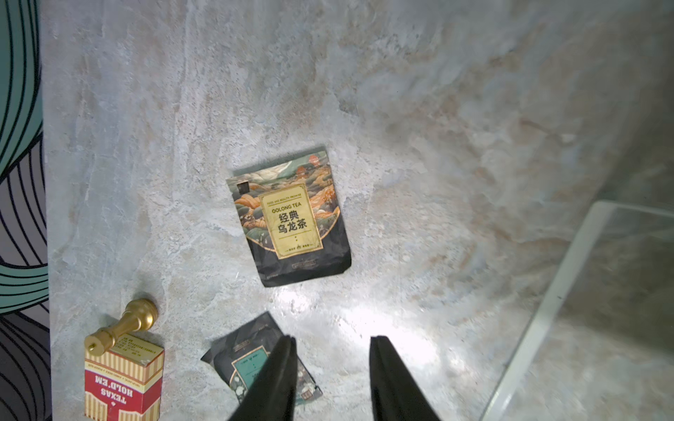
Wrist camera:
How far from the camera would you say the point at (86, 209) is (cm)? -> 21.3cm
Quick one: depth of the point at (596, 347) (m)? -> 0.169m
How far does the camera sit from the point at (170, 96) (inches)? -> 7.1in
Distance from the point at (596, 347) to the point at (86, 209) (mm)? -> 425mm
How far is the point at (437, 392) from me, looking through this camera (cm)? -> 19.6cm
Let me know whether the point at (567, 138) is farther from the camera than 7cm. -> Yep
